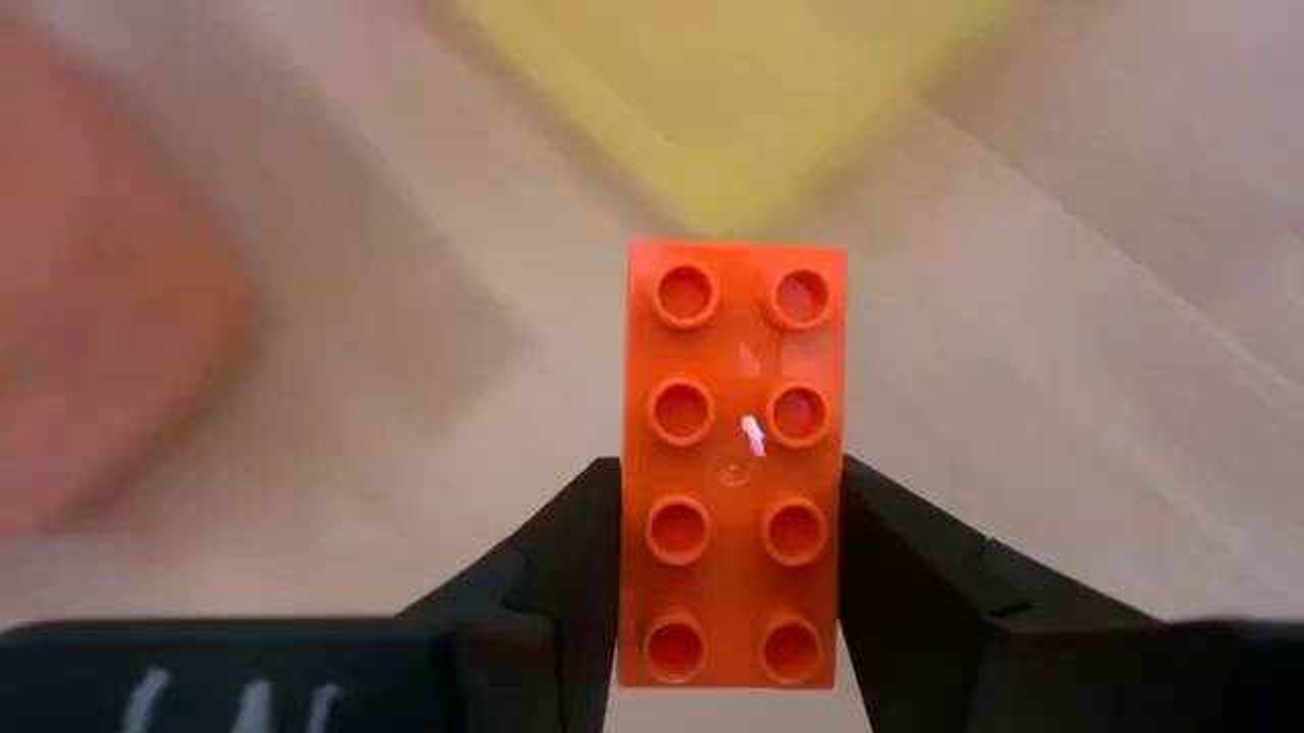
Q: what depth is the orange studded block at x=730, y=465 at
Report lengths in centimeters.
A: 8.9 cm
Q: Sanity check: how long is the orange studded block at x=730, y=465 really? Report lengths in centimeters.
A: 5.9 cm
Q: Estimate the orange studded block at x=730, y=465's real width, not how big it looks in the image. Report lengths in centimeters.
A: 3.0 cm
